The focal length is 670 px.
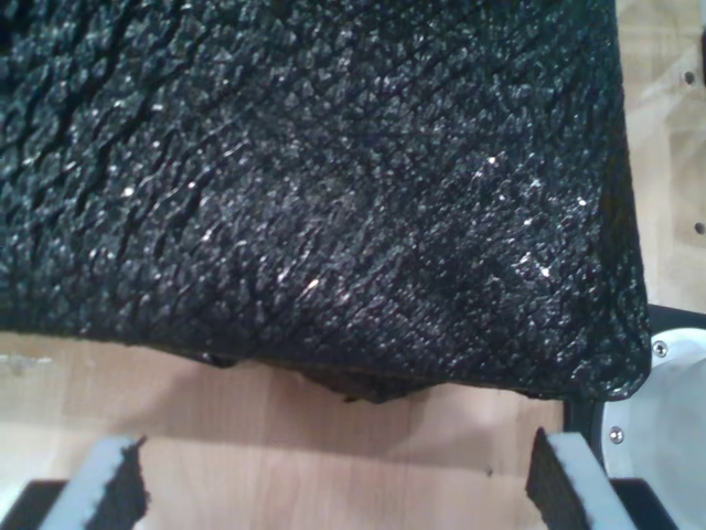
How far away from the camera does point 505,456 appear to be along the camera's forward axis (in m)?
0.333

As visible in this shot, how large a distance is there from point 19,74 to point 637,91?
0.340 meters

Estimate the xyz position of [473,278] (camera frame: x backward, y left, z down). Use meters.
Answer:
(-0.241, -0.043, 0.003)

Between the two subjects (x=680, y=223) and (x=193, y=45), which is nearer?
(x=193, y=45)

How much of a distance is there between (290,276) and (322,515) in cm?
13.4

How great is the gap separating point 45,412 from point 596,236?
23.5 centimetres

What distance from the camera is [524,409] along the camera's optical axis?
1.121 feet

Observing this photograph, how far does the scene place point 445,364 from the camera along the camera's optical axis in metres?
0.233

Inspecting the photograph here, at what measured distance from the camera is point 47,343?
29.1 centimetres

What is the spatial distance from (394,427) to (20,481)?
0.530ft

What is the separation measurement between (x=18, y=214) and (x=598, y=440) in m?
0.276

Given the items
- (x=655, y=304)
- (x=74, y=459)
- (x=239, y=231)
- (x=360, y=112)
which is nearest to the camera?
(x=239, y=231)

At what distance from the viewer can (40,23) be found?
22.7cm

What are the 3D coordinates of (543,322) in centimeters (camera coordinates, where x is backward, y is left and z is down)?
(-24.5, -6.9, 1.9)

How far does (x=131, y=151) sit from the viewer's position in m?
0.219

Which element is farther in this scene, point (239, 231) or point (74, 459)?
point (74, 459)

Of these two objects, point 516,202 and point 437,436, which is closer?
point 516,202

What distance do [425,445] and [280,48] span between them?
19.2cm

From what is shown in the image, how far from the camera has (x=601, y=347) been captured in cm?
25.1

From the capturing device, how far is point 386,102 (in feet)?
0.825

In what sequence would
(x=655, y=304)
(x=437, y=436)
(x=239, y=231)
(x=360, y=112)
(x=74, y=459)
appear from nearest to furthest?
1. (x=239, y=231)
2. (x=360, y=112)
3. (x=74, y=459)
4. (x=437, y=436)
5. (x=655, y=304)

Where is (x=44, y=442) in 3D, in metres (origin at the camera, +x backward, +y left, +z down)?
(-0.281, 0.128, 0.071)

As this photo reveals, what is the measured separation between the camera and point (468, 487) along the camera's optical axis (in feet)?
1.064
